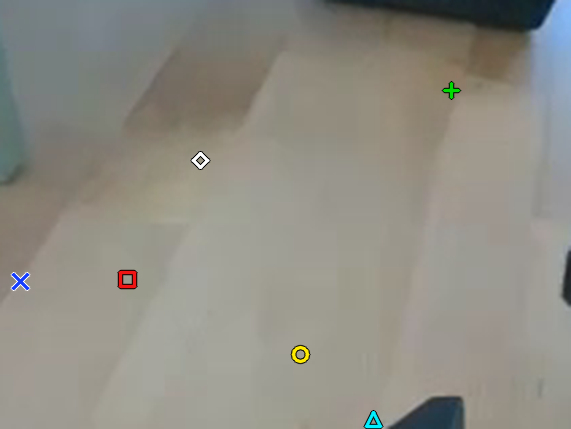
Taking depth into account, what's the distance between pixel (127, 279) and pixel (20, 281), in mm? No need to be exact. Approximately 37 mm
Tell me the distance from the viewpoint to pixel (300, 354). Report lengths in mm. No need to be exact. Approximately 332 mm
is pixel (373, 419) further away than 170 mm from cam Yes
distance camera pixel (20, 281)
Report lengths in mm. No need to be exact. Approximately 354 mm
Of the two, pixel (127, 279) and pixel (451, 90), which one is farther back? Pixel (451, 90)
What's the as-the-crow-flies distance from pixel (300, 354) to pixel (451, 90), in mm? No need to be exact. Approximately 191 mm
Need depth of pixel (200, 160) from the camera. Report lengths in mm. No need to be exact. Approximately 409 mm
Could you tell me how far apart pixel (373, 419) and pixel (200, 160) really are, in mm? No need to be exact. Approximately 152 mm
